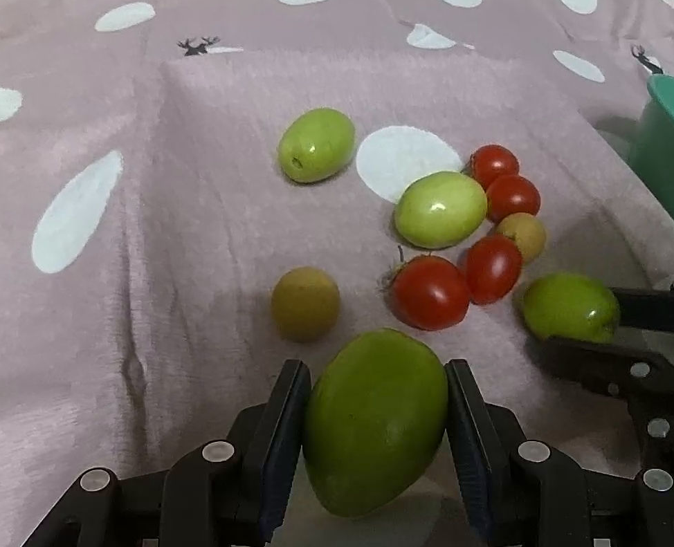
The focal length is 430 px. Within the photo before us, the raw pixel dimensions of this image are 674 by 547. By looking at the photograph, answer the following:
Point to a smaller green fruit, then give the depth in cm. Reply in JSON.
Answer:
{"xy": [563, 305], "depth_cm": 15.1}

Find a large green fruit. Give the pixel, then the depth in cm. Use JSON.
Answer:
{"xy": [373, 446], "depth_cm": 9.0}

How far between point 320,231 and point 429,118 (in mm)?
125

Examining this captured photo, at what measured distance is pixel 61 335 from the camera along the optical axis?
0.478 feet

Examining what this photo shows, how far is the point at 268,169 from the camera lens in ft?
0.737

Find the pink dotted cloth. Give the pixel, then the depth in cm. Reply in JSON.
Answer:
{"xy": [103, 341], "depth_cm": 12.7}

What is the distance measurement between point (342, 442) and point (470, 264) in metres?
0.110

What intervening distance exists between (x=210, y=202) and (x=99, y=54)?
0.244 m

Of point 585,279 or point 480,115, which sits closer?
point 585,279

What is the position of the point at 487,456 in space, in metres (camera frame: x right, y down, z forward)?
(0.029, 0.037, 0.076)

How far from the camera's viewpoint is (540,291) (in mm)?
163

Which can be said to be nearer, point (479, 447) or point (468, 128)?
point (479, 447)

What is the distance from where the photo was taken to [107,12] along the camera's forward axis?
0.360 meters

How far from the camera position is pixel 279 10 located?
0.376 metres

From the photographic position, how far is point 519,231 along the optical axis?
18.9 centimetres

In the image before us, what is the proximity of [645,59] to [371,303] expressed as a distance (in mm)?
604

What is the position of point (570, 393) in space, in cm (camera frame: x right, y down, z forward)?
(9.9, 5.3, 15.9)

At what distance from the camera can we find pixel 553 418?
0.152 meters

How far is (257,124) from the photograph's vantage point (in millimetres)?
243
